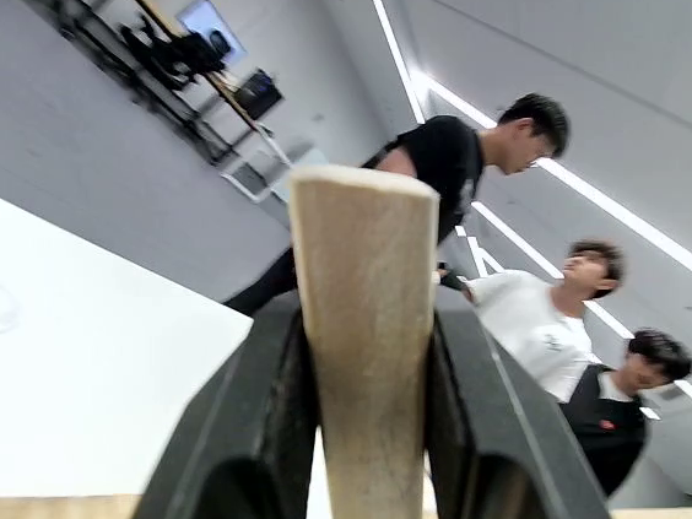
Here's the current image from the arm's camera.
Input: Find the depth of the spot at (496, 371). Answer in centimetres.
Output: 6.0 centimetres
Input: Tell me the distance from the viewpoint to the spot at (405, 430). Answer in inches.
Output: 3.0 inches
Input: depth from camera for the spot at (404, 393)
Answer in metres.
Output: 0.073 metres
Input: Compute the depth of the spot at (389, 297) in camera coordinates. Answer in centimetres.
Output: 6.6 centimetres
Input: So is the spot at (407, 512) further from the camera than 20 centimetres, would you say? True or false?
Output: False
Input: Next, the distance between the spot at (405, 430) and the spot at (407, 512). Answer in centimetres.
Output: 2.5 centimetres
